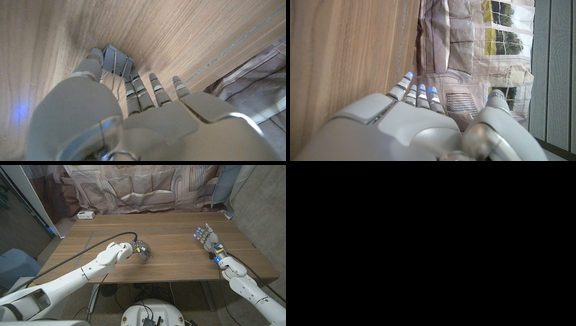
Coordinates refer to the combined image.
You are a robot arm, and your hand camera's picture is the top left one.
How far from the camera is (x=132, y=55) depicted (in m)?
0.165

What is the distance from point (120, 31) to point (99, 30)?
0.084 feet

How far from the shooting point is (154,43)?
16.3 centimetres

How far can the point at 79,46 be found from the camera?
121 mm

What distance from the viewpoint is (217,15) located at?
6.66 inches

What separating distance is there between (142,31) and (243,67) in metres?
0.568

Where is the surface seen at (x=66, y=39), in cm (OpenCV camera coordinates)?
(-8.2, -4.5, 11.0)

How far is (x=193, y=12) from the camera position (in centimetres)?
14.6

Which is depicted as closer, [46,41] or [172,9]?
[46,41]

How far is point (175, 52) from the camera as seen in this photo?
20.1 centimetres

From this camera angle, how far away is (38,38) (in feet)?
0.328

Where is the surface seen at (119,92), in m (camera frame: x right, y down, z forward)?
(-0.052, 0.022, 0.241)

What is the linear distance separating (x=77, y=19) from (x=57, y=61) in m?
0.060

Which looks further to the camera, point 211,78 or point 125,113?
point 211,78

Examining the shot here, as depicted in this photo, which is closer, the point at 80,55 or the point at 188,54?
the point at 80,55

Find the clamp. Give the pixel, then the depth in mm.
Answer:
(113, 59), 135 mm

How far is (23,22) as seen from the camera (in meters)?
0.088

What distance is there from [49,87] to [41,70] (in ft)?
0.116
